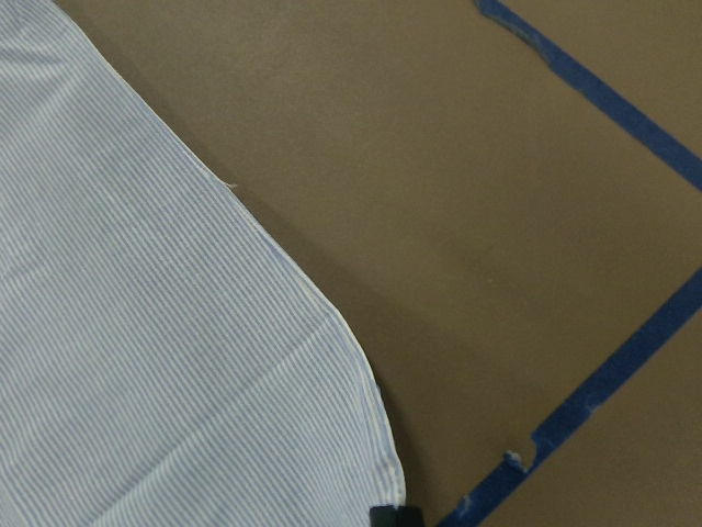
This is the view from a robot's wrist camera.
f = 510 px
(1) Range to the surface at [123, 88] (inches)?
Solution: Approximately 9.7 in.
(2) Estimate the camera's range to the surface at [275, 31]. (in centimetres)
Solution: Roughly 24.1 cm from the viewpoint.
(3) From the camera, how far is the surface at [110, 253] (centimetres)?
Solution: 23.2 cm from the camera.
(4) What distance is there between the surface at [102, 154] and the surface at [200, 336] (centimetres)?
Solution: Approximately 10.3 cm.
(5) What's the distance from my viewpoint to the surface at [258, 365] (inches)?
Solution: It's roughly 8.3 in from the lens.
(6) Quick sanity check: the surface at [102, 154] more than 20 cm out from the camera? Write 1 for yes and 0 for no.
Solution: 1
